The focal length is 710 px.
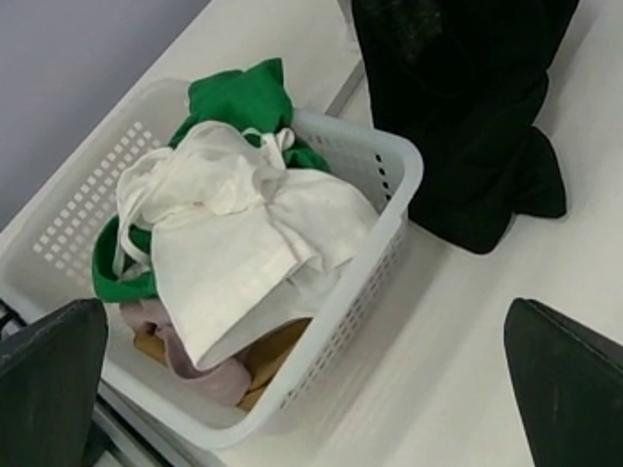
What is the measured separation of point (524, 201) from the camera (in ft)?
1.825

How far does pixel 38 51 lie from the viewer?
865 mm

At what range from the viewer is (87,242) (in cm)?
70.1

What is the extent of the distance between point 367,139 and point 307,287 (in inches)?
4.91

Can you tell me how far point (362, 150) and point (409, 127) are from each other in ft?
0.208

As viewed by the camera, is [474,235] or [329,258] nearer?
[329,258]

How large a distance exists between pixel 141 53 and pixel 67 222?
370mm

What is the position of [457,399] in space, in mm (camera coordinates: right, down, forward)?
(106, 120, 516)

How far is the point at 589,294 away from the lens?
20.30 inches

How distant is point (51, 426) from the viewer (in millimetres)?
118

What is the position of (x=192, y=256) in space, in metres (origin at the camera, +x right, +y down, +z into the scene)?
(-0.089, 0.017, 0.530)

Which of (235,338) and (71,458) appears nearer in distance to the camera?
(71,458)

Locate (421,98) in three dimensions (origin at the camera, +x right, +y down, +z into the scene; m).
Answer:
(0.091, -0.112, 0.583)

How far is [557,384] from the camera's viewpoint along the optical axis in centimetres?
12.0

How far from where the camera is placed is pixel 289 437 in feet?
1.819

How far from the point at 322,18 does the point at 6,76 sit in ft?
1.274

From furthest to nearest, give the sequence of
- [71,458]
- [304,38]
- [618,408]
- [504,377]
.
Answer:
1. [304,38]
2. [504,377]
3. [71,458]
4. [618,408]

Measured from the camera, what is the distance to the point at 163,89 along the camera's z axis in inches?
27.81

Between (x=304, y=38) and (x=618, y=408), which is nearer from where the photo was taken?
(x=618, y=408)

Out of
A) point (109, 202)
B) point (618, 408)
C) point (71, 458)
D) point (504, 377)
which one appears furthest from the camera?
point (109, 202)

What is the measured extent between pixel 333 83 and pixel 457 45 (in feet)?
0.601

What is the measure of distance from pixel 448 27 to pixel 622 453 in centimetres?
51.7

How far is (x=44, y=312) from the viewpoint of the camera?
0.609 m
